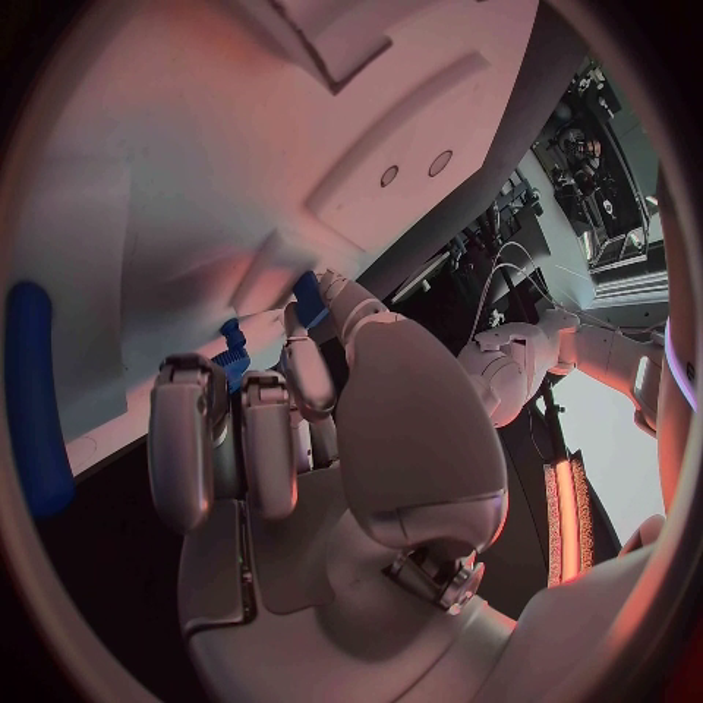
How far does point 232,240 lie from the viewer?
72 mm

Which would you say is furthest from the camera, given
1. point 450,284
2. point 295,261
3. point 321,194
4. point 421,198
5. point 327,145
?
point 450,284

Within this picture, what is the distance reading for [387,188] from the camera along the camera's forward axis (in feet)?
0.336

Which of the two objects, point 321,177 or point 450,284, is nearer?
point 321,177

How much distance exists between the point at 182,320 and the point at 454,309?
8.601 feet

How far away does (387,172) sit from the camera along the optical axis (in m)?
0.088

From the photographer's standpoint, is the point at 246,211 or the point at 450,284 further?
the point at 450,284

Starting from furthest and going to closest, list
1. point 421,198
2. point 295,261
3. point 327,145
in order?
1. point 421,198
2. point 295,261
3. point 327,145

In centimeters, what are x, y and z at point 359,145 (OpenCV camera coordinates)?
(0.6, -7.2, 6.9)

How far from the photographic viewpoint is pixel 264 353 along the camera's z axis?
0.806 feet

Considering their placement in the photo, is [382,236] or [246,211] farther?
[382,236]

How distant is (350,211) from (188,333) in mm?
112

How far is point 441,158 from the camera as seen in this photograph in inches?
3.96

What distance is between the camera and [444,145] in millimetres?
87

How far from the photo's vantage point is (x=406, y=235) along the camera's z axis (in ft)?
0.757

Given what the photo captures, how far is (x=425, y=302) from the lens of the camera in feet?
7.806

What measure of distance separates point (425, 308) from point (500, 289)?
1.210 meters

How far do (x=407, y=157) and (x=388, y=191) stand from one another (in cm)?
2.4

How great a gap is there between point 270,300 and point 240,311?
2.3cm

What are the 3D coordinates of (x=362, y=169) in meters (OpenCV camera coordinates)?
(0.008, -0.068, 0.077)

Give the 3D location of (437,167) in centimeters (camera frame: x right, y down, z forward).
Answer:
(6.4, -10.4, 10.8)

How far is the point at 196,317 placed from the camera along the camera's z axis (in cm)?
9.3
